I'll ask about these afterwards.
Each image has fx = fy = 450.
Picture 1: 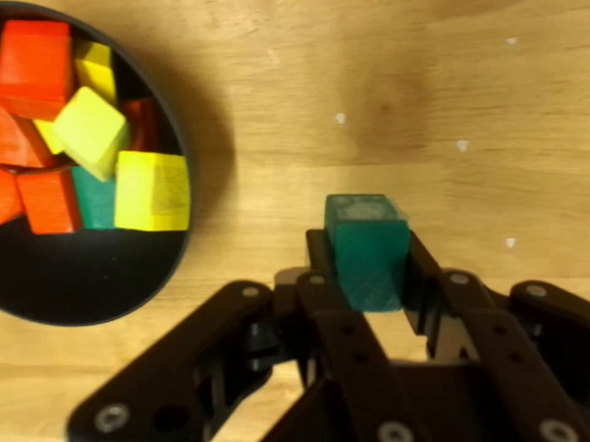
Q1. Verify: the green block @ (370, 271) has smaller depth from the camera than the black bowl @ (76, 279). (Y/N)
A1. Y

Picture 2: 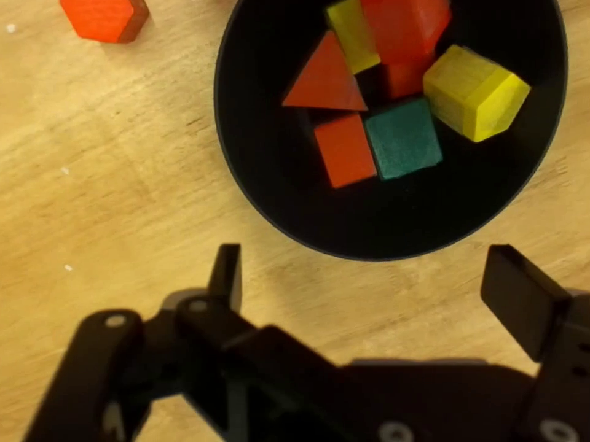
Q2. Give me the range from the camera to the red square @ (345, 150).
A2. about 10.1 inches

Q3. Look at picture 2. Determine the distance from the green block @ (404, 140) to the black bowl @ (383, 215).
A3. about 1.9 inches

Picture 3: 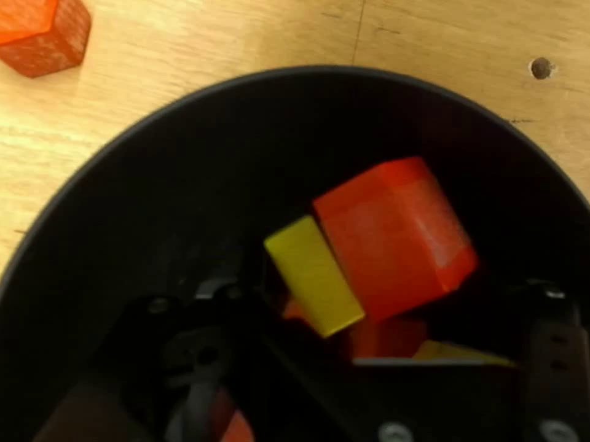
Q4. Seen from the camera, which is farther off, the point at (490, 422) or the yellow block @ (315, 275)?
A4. the yellow block @ (315, 275)

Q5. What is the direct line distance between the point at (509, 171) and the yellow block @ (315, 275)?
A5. about 2.5 inches

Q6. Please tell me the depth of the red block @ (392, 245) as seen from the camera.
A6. about 5.1 inches

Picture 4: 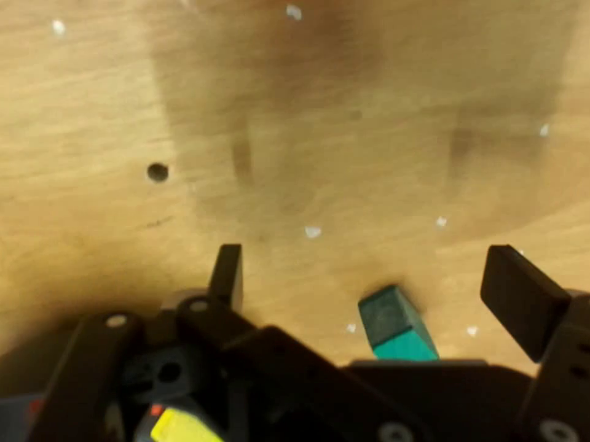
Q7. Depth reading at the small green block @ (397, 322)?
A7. about 8.9 inches

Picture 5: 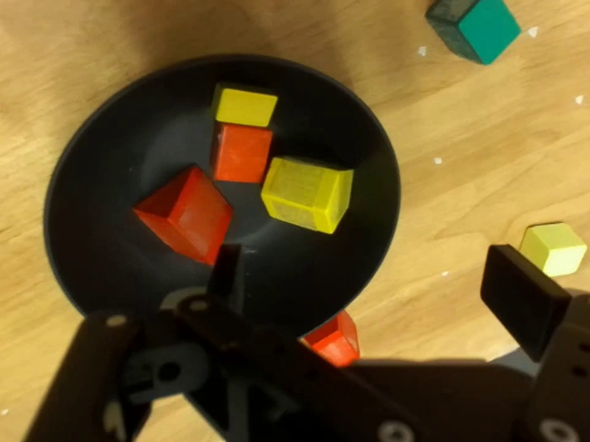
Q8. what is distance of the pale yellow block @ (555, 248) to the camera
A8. about 13.8 inches

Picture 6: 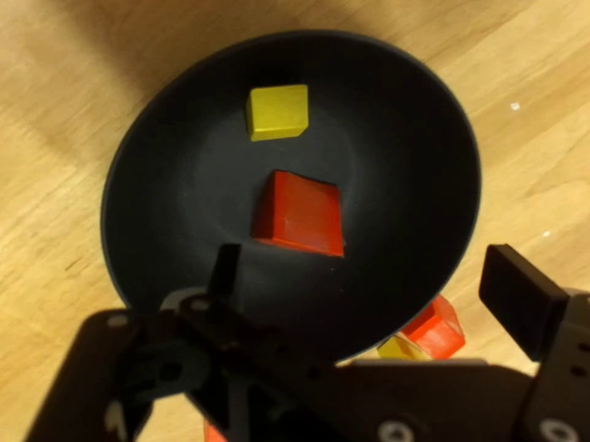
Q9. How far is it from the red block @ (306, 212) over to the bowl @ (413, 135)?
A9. about 2.6 inches

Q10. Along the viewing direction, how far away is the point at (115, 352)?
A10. about 3.7 inches

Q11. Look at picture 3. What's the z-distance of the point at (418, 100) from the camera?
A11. about 4.6 inches

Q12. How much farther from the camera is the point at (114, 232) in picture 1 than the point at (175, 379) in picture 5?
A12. 7.5 inches

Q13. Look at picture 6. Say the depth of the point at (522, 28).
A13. about 9.9 inches

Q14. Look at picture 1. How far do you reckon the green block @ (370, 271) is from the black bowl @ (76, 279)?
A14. about 8.6 inches

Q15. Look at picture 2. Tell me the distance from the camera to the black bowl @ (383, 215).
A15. about 11.1 inches

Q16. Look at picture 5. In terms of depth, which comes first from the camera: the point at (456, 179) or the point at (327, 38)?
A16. the point at (327, 38)

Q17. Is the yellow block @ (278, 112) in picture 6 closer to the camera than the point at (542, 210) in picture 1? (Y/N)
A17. Y

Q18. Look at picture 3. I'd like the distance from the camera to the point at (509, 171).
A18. about 5.0 inches

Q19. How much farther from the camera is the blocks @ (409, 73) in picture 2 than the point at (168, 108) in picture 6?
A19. 3.3 inches

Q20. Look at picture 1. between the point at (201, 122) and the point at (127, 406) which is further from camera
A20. the point at (201, 122)

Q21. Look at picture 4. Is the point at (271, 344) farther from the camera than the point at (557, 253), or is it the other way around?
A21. the point at (557, 253)

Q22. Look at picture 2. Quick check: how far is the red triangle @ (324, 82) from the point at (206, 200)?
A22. about 4.7 inches

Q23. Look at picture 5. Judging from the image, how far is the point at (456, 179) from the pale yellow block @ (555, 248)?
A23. about 4.0 inches

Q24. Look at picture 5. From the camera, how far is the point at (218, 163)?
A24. about 9.5 inches

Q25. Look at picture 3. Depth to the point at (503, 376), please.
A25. about 3.6 inches

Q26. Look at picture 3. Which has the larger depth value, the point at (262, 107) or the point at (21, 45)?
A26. the point at (21, 45)

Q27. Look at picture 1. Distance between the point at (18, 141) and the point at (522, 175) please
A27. about 11.3 inches

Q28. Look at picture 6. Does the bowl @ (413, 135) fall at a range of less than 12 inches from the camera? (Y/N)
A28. Y

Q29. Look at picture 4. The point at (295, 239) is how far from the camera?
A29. about 8.7 inches

